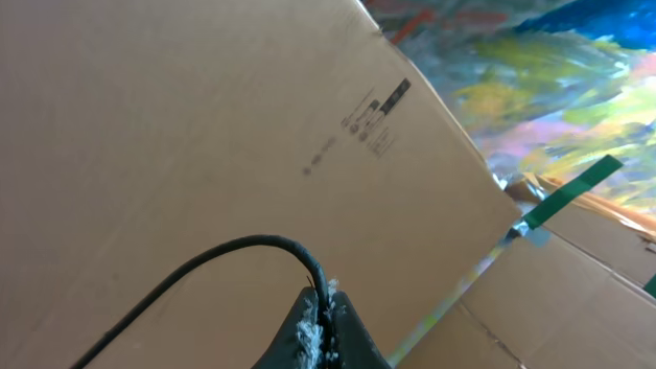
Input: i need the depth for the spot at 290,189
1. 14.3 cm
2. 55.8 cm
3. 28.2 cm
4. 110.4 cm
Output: 2
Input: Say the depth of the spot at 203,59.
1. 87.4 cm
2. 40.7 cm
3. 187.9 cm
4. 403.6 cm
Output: 2
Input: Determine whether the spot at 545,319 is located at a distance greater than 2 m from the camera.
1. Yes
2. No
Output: 2
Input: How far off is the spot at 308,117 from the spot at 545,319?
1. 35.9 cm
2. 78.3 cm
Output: 2
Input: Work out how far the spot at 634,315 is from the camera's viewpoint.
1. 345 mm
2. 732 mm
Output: 2
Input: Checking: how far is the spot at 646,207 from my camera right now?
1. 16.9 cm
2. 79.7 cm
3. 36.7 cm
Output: 2
